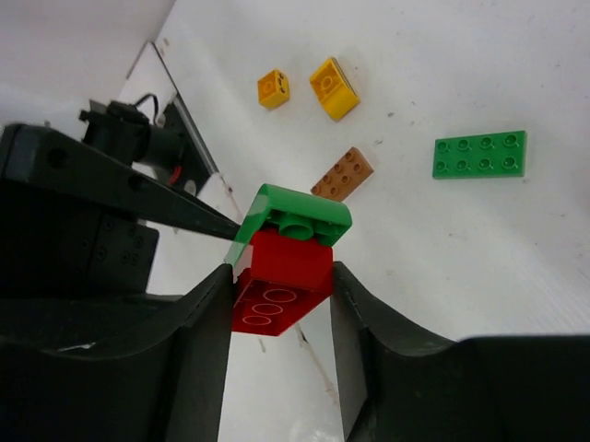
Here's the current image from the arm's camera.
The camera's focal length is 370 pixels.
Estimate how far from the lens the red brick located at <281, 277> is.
It's 131 millimetres away.

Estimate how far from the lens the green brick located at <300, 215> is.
It's 129 millimetres away.

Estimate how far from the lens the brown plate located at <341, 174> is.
It's 352 millimetres away.

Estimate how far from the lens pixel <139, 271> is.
It's 207 millimetres away.

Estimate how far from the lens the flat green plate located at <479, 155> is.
It's 269 millimetres away.

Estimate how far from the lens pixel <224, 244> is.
It's 471 millimetres away.

